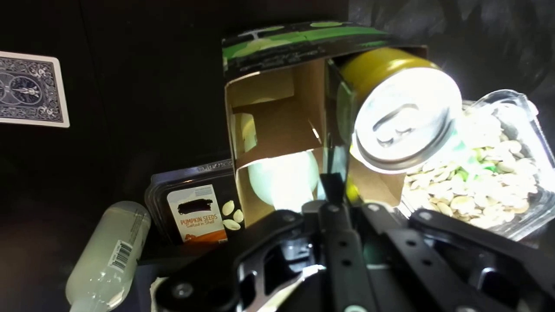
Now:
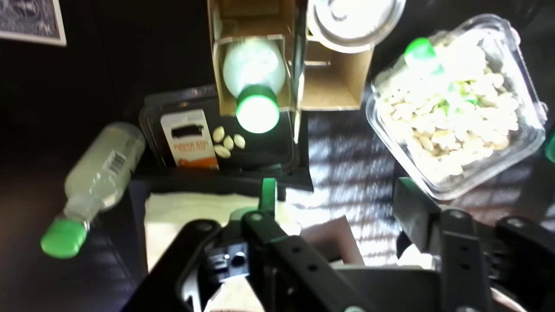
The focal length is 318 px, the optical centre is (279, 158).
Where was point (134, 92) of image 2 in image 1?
[139, 170]
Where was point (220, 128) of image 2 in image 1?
[230, 202]
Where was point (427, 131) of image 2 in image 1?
[445, 197]
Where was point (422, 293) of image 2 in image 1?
on the gripper
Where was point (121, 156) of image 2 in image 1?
[127, 245]
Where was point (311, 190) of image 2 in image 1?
hidden
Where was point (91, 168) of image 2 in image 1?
[95, 267]
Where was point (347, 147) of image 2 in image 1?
hidden
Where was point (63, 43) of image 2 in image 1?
[66, 125]
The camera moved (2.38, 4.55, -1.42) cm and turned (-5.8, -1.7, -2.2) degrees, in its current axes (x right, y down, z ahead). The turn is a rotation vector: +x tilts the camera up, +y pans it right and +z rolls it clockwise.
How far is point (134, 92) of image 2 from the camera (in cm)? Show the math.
Same point in image 1: (139, 170)
Lens distortion: small
Corrected for the turn = (139, 170) rotated by (5.8, 1.7, 2.2) degrees = (150, 133)
Parallax in y = 133 - 92 = 41 px
Pixels from centre = 133 - 158 = -25 px
Depth = (focal length · move down - pixels from centre · move ahead) / parallax = (318 · 4.55 - (-25) · (-1.42)) / 41 = (1446.9 - 35.5) / 41 = 1411.4 / 41 = 34.4 cm
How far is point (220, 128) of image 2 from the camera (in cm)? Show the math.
Same point in image 1: (230, 202)
Lens distortion: small
Corrected for the turn = (230, 202) rotated by (5.8, 1.7, 2.2) degrees = (239, 168)
Parallax in y = 168 - 128 = 40 px
Pixels from centre = 168 - 158 = 10 px
Depth = (focal length · move down - pixels from centre · move ahead) / parallax = (318 · 4.55 - 10 · (-1.42)) / 40 = (1446.9 - (-14.2)) / 40 = 1461.1 / 40 = 36.5 cm
